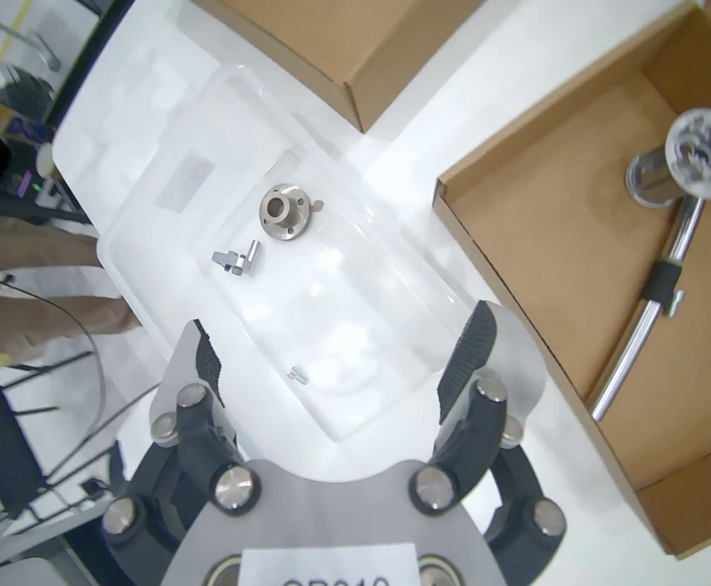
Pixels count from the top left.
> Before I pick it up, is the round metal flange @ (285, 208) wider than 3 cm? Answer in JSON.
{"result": true}
